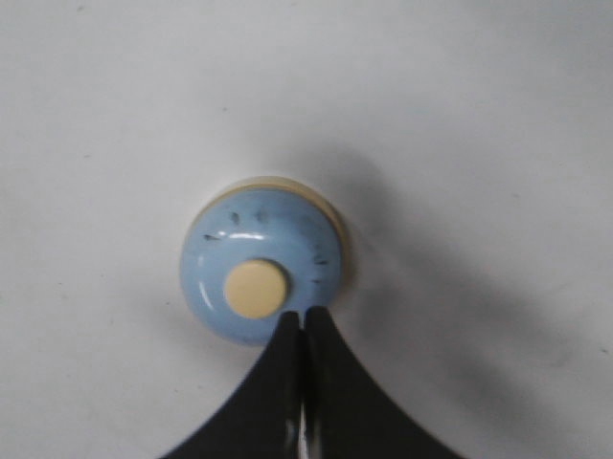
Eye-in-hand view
- Does a 4.6 cm opening suffice to grasp the cream button across its width?
- yep
- Estimate the camera's range to the cream button. Give it in cm. Reply in plain English.
- The depth is 14.8 cm.
